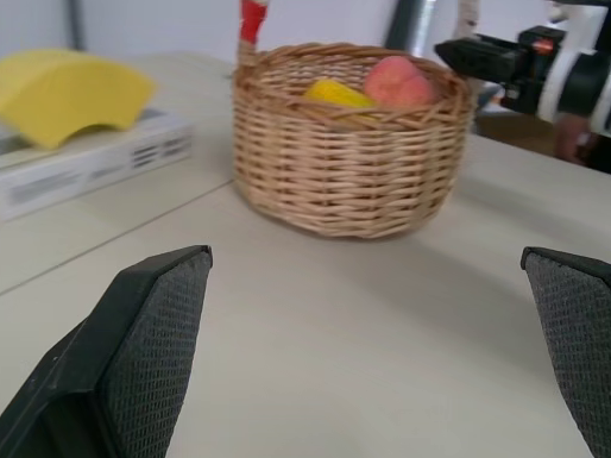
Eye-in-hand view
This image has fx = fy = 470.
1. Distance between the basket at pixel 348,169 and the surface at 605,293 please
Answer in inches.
10
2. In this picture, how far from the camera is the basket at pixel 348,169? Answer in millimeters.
320
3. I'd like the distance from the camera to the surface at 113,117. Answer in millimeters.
393
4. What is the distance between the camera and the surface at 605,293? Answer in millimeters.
71
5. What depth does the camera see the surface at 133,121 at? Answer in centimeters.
41
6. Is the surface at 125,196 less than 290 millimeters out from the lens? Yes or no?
No.
